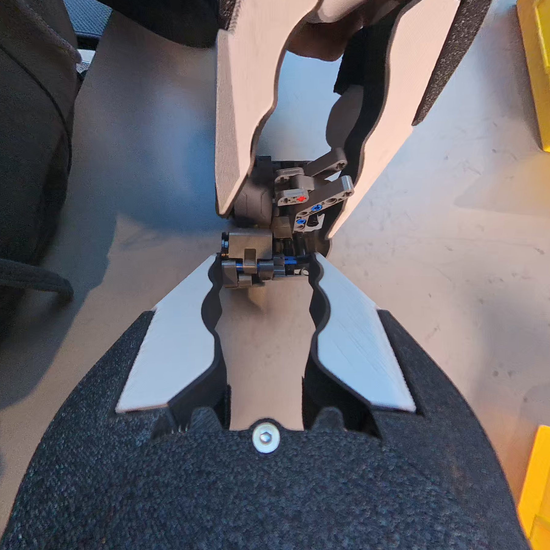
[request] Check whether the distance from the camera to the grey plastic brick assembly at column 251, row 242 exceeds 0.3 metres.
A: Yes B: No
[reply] B
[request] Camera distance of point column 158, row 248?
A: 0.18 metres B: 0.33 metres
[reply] A
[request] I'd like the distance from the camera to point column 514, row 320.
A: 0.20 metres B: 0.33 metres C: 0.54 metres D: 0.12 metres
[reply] A
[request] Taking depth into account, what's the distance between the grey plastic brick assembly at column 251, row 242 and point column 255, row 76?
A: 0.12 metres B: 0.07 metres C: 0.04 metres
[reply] B
